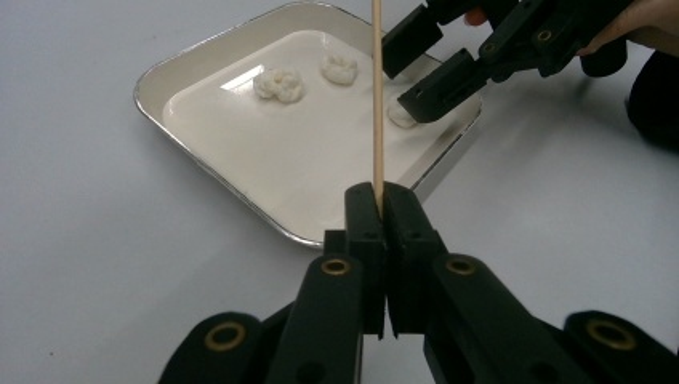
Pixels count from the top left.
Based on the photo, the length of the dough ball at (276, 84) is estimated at 2.8 cm.
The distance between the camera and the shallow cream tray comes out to 18.4 cm.
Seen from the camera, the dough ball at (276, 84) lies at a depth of 20.0 cm.
